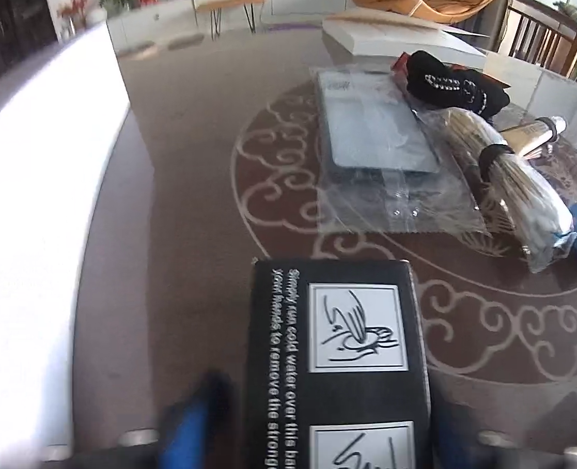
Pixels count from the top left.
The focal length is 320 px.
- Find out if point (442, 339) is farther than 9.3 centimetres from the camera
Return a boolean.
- true
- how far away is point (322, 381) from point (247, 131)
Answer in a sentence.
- The straight-line distance between point (247, 131) and point (322, 381) is 18.6 centimetres.
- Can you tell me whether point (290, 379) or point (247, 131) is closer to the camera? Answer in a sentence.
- Comparing point (290, 379) with point (247, 131), the nearer to the camera is point (290, 379).
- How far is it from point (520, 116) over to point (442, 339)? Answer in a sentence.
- Taking depth into account, point (520, 116) and point (442, 339) are 31.7 centimetres apart.
